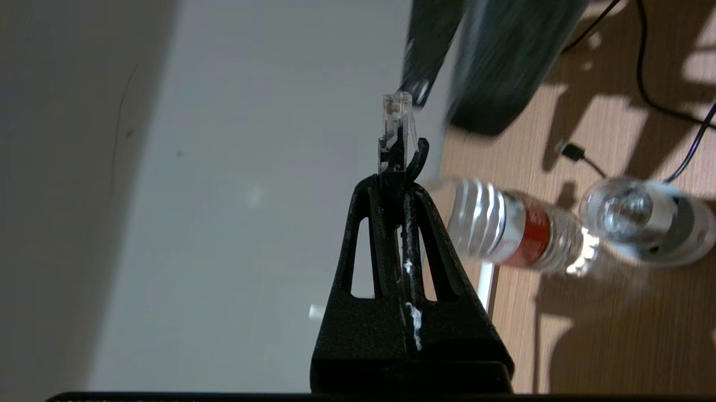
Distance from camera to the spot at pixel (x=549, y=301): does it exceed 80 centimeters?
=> no
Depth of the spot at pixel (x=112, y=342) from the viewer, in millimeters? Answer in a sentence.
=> The camera is separated from the spot at pixel (x=112, y=342) by 350 millimeters.
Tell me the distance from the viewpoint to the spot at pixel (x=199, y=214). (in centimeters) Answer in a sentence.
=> The z-distance from the camera to the spot at pixel (x=199, y=214) is 38.5 centimeters.
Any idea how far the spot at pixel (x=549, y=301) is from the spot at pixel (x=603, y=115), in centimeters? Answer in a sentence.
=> Measured in 3D, the distance from the spot at pixel (x=549, y=301) to the spot at pixel (x=603, y=115) is 19.3 centimeters.
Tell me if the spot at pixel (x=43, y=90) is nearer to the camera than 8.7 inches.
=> no
